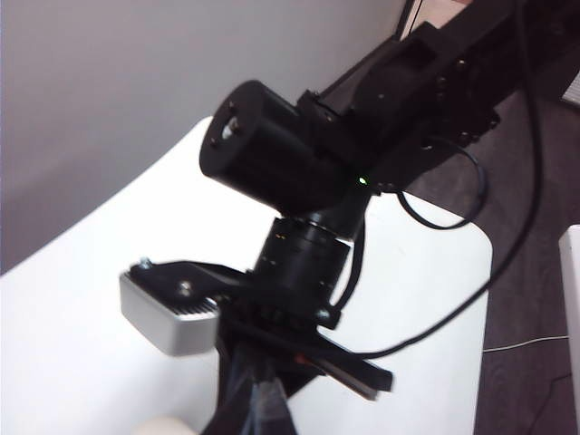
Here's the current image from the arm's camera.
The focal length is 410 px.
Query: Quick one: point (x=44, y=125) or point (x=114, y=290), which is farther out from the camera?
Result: Measured from the camera, the farther of point (x=114, y=290) and point (x=44, y=125) is point (x=44, y=125).
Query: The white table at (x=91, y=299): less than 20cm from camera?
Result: No
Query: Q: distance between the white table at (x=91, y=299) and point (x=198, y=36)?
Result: The white table at (x=91, y=299) and point (x=198, y=36) are 87.1cm apart.
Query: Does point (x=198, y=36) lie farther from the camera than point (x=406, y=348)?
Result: Yes
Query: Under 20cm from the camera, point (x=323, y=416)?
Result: No
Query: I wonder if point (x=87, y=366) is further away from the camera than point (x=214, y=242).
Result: No
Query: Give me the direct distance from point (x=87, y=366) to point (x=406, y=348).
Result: Point (x=87, y=366) and point (x=406, y=348) are 29.0cm apart.
